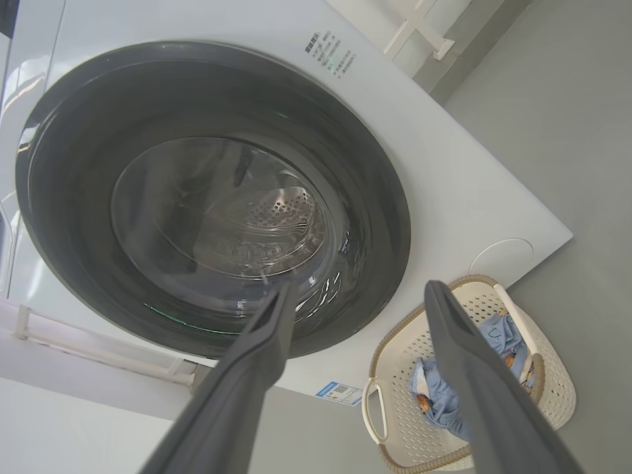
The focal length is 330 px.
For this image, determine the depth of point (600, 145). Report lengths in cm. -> 53.0 cm from the camera.
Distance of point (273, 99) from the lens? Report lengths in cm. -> Maybe 32.7 cm.
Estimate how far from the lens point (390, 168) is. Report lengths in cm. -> The depth is 35.8 cm.
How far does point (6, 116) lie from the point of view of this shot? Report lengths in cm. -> The depth is 38.6 cm.
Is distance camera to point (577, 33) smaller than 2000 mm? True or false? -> True.
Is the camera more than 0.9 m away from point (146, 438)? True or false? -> True.
